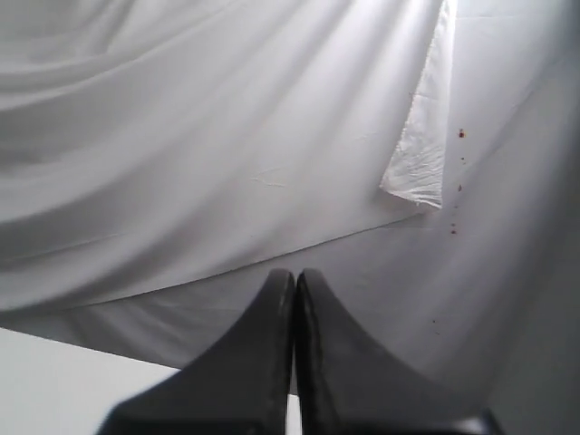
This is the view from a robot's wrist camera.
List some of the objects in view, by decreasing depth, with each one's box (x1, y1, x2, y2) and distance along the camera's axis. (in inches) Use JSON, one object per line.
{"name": "white fabric sheet", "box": [0, 0, 455, 312], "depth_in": 48.1}
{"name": "white fabric sheet", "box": [2, 0, 580, 435], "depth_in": 46.6}

